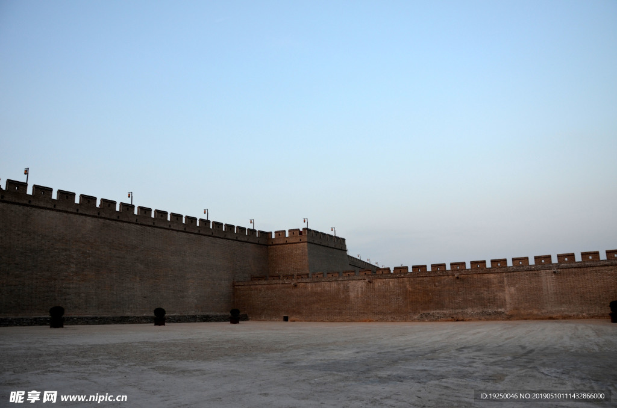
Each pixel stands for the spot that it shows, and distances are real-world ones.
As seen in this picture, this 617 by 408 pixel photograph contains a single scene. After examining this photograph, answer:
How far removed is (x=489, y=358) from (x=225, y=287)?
25045 mm

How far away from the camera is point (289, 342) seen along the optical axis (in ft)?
37.6

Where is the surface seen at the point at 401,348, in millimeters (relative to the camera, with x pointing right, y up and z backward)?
(1993, -3089, -9602)

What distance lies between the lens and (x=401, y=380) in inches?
224

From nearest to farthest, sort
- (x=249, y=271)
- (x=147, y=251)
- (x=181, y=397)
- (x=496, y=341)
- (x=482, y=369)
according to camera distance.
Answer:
(x=181, y=397) < (x=482, y=369) < (x=496, y=341) < (x=147, y=251) < (x=249, y=271)

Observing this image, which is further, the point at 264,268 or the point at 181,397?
the point at 264,268

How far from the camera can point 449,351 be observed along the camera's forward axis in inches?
349

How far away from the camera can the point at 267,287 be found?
30469mm

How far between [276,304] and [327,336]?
1672 centimetres

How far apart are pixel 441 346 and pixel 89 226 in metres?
20.0

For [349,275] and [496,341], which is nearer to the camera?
[496,341]

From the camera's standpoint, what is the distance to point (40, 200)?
71.4ft

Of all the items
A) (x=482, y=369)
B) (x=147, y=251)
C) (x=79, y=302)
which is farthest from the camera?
(x=147, y=251)

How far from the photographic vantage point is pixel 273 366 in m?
6.96

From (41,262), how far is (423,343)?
1857cm

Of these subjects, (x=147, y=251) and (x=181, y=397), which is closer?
(x=181, y=397)

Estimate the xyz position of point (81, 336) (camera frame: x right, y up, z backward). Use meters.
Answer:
(-6.60, -3.87, -13.05)

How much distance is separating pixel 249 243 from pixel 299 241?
3745 millimetres

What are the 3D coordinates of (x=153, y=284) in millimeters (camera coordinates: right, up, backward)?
(-9006, -4687, -26141)

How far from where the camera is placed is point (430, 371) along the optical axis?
6.36 meters

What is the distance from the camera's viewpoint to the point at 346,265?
40.5m

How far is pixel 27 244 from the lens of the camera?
20.9m

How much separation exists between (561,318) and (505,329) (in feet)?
27.4
